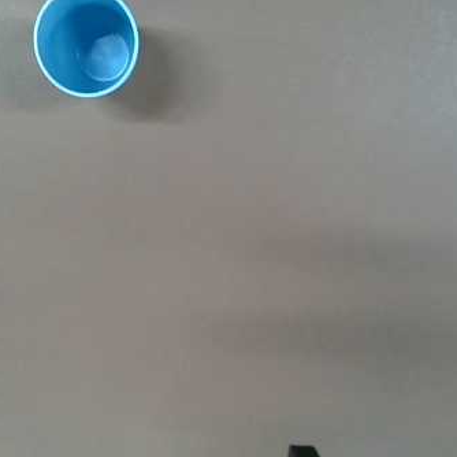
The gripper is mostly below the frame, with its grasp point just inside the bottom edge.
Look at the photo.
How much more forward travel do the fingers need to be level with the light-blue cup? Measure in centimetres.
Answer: 33.3 cm
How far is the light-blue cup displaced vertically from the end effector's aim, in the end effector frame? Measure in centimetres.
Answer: Up by 23.4 cm
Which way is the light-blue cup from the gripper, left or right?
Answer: Left
